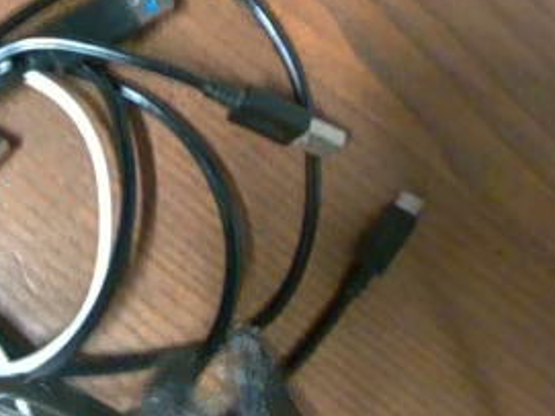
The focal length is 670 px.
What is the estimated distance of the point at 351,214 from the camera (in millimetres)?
211

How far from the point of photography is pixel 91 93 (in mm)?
196

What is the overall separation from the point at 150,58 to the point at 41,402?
0.340 feet

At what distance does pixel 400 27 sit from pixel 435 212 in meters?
0.061

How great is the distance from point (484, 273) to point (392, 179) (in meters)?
0.042

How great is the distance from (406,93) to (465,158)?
0.029 m

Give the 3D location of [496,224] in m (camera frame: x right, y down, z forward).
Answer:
(0.069, 0.005, 0.223)

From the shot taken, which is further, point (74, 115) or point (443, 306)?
point (443, 306)

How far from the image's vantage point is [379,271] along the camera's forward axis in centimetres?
21.1

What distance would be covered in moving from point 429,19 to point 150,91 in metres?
0.096

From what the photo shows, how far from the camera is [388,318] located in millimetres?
210

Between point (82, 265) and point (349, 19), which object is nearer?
point (82, 265)

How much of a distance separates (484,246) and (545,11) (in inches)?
3.36

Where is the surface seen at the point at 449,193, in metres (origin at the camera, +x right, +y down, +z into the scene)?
(0.054, -0.005, 0.220)

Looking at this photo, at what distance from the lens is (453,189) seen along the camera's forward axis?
0.220 metres

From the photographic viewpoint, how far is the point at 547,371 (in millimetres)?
221

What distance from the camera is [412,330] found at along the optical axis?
0.696 feet

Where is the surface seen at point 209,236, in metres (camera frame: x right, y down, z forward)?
(-0.021, 0.009, 0.200)

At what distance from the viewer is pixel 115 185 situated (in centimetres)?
19.5

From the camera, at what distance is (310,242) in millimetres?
206

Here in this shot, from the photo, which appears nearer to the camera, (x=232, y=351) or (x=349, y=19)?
(x=232, y=351)
